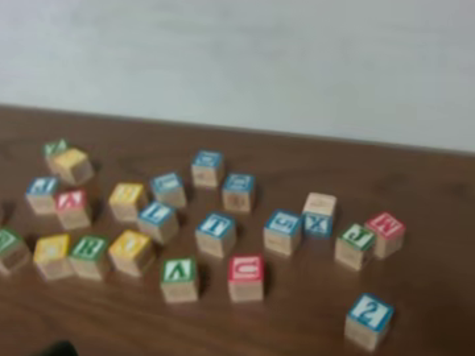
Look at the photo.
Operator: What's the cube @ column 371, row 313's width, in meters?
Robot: 0.032 m
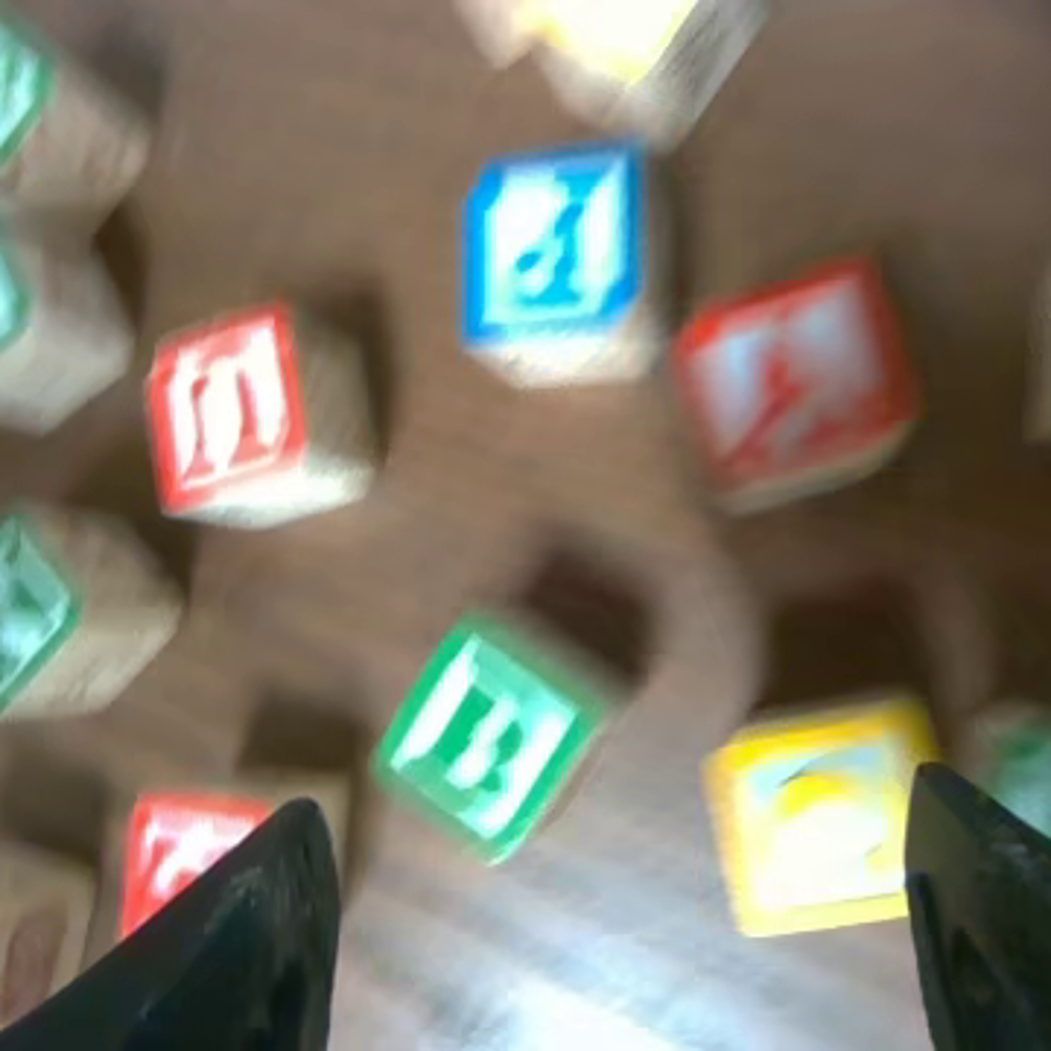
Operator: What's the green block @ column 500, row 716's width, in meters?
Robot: 0.031 m
